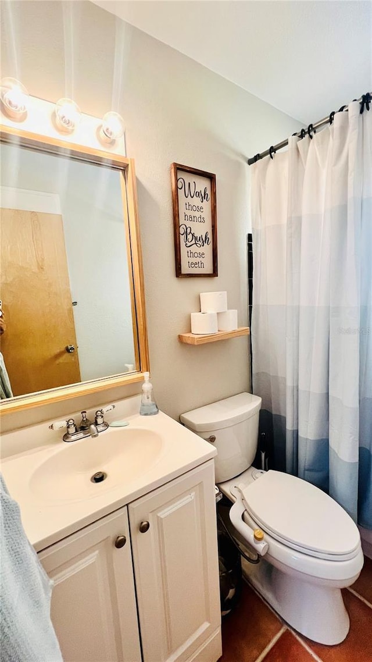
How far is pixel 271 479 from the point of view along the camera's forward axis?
1247 mm

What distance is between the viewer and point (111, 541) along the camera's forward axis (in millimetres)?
690

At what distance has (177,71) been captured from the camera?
1.17 meters

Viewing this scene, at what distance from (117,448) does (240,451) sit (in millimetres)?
608

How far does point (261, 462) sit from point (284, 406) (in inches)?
13.5

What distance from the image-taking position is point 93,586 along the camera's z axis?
0.68 meters

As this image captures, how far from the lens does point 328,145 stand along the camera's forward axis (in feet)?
3.90

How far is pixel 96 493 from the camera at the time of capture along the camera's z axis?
0.77 m

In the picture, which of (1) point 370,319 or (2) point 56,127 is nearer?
(2) point 56,127

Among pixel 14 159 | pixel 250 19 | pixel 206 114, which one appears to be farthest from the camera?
pixel 206 114

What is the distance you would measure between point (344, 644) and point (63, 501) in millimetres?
1282

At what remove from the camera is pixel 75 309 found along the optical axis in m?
1.03

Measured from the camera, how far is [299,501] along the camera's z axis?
3.71ft

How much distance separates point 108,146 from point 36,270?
549 mm

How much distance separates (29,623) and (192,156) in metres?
1.55

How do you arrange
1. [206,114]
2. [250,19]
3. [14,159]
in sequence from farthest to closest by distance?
[206,114]
[250,19]
[14,159]

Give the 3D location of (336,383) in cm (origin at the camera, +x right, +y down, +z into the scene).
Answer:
(70, 25, 124)

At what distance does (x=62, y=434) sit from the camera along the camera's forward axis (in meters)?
0.99

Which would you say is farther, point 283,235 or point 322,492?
point 283,235

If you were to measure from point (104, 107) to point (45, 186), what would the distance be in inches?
15.7

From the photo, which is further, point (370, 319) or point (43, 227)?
point (370, 319)

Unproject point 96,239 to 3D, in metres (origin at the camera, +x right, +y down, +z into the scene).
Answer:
(-0.36, -0.37, 1.06)

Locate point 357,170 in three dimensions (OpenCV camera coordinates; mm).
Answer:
(711, -663, 1100)
